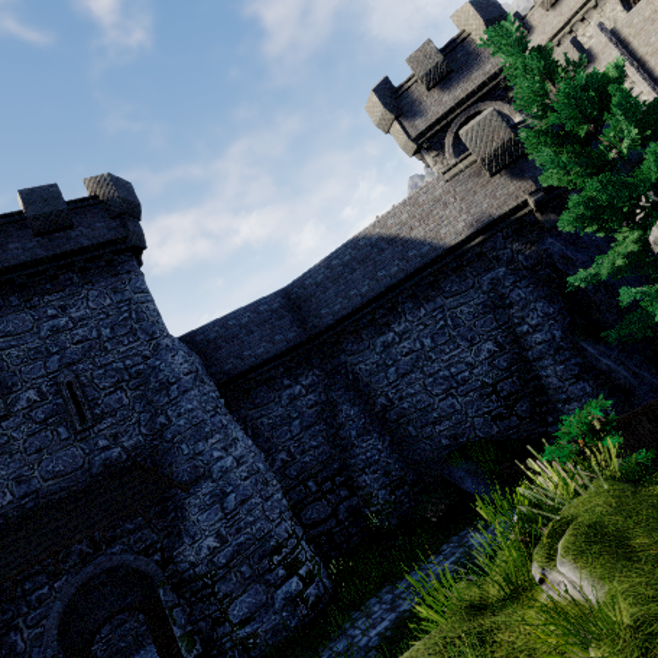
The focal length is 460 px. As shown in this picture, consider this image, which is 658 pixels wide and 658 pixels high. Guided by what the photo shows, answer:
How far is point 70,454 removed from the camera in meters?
14.7

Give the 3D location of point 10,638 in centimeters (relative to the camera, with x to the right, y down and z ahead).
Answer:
(-856, 819, 1282)

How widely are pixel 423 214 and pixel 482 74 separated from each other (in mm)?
7711

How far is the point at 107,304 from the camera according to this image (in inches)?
656

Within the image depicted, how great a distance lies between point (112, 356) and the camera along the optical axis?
1615 cm

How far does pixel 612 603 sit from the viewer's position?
4.30 m

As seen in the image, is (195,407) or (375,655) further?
(195,407)

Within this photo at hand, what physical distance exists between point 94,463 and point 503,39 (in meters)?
17.2

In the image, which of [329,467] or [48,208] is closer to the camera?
[48,208]

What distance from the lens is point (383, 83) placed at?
2154 centimetres

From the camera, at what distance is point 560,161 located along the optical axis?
36.1 feet

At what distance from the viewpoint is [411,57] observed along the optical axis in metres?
20.3

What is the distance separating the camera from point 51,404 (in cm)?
1489

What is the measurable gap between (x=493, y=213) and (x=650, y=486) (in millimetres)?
12000

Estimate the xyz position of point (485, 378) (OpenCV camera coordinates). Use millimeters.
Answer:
(5743, 1699, 17947)

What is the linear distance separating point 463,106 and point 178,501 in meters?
19.6

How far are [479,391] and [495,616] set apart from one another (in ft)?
43.9

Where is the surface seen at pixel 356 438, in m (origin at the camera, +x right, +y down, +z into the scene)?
(1.05, 4.32, 19.49)

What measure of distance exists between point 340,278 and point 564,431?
40.6 ft

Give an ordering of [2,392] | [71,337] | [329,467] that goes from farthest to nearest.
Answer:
[329,467]
[71,337]
[2,392]

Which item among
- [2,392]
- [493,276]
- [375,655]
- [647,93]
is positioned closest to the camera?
[375,655]

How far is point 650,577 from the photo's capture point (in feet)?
14.6

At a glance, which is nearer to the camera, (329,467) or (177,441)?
(177,441)
